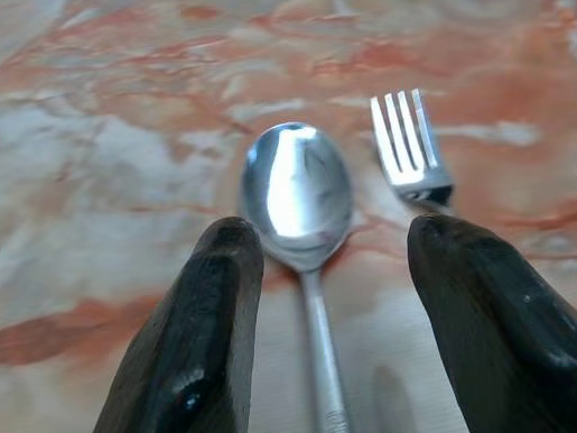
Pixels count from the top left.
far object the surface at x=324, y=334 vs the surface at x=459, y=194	surface at x=459, y=194
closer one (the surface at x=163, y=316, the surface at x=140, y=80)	surface at x=163, y=316
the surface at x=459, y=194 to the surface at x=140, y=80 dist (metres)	0.176
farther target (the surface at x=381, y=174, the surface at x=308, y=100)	surface at x=308, y=100
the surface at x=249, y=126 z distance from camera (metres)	0.210
